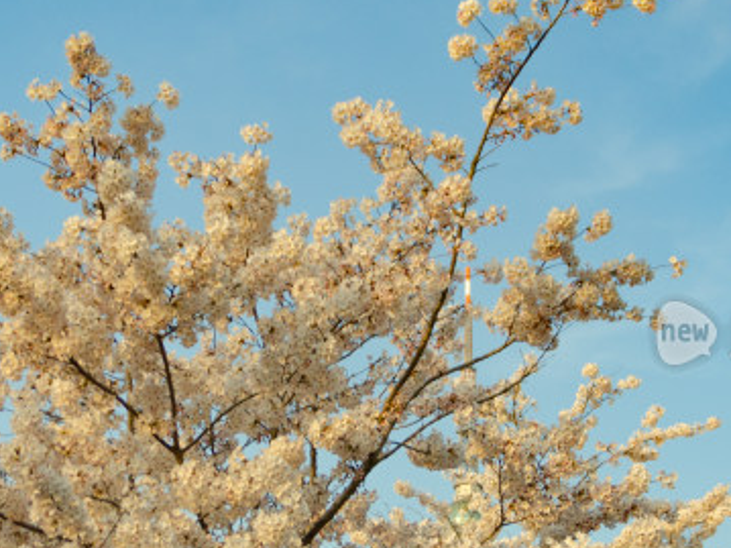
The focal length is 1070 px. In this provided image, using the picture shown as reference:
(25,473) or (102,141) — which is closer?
(25,473)

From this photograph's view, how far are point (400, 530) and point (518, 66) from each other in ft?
17.3

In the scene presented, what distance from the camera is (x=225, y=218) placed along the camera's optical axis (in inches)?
314

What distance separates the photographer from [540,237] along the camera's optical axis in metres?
8.34

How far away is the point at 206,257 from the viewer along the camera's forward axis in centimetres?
712

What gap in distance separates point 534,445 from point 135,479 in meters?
4.99

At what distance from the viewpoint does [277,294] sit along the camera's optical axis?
30.0ft

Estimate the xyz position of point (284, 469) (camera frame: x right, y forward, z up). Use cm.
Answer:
(-50, 650, -120)

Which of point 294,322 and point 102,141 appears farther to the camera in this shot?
point 102,141

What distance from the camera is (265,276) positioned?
319 inches

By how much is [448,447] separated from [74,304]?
3616 millimetres

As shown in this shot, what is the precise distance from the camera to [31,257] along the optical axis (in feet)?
26.3

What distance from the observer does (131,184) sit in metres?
7.82

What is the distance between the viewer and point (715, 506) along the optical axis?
60.2ft

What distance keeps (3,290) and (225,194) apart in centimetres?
185

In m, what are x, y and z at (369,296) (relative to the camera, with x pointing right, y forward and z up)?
(0.03, 8.50, -0.18)

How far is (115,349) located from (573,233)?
12.2 ft

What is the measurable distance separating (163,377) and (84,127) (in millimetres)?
2355

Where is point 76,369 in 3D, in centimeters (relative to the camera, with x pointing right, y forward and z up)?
(-218, 792, -72)

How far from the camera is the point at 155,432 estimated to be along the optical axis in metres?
8.21

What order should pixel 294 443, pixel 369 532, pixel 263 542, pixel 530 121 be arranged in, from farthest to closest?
pixel 369 532
pixel 530 121
pixel 294 443
pixel 263 542

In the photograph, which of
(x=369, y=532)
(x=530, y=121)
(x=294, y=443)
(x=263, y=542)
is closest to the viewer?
(x=263, y=542)

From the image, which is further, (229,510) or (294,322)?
(294,322)
